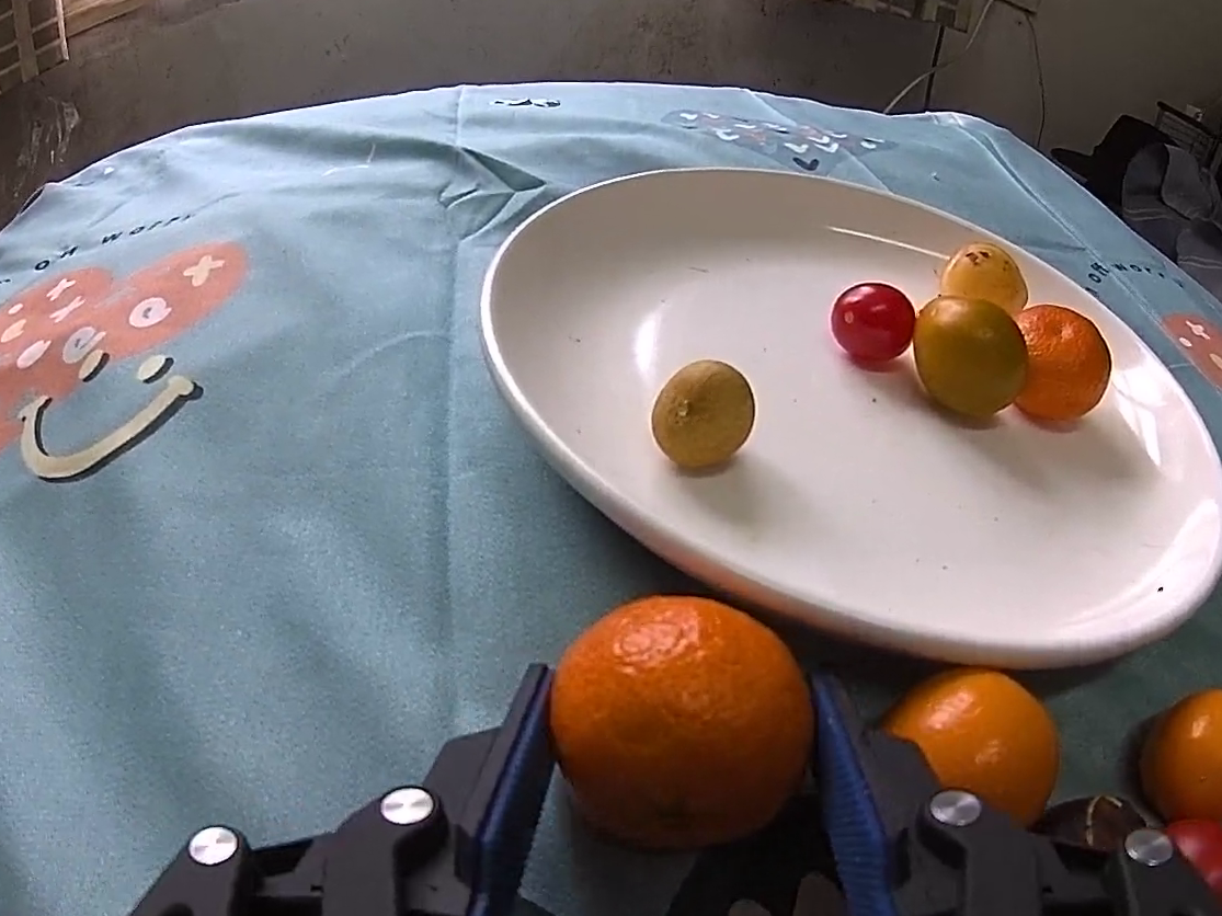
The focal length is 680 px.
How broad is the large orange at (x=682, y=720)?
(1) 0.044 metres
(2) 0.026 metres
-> 1
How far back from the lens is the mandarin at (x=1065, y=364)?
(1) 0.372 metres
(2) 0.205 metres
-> 2
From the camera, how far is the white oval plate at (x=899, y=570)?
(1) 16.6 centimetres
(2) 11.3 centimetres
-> 1
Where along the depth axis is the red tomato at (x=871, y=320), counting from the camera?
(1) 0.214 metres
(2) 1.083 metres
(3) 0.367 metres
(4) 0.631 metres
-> 1
